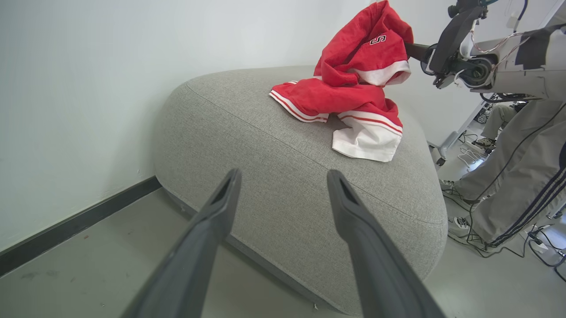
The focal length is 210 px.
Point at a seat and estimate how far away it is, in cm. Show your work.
Pixel: (274, 185)
Endpoints: (180, 85), (439, 259)
Size in pixels = √((439 − 180)² + (259 − 85)²) = 312 px
Physical size ≈ 52.4 cm
Distance from the camera = focal length × physical size ÷ size in pixels = 210 × 52.4 ÷ 312 = 35.3 cm
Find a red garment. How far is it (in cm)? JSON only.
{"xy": [349, 97], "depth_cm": 32.4}
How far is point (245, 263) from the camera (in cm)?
51.6
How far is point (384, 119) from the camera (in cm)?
31.9
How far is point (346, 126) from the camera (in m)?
0.39
